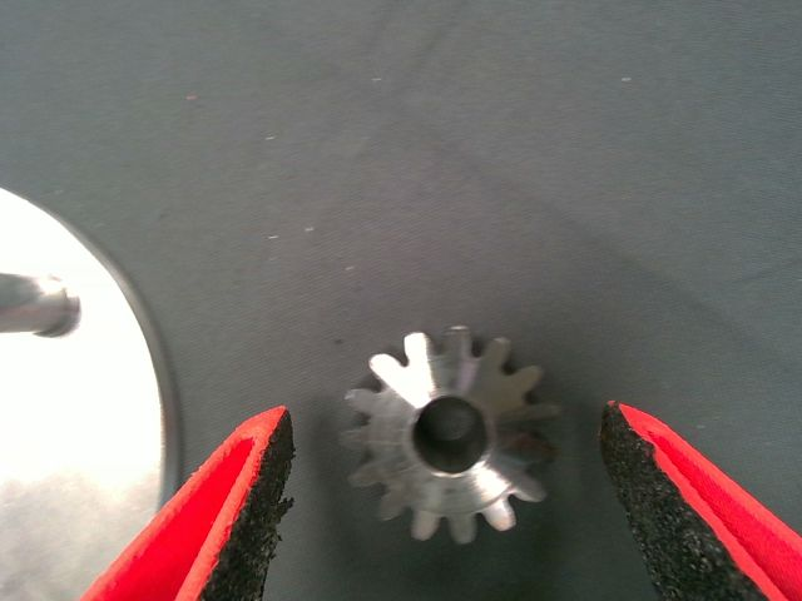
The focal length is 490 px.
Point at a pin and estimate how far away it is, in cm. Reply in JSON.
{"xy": [36, 306], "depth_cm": 10.4}
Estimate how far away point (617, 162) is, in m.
0.12
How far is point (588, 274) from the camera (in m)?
0.12
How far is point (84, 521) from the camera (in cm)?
11.5
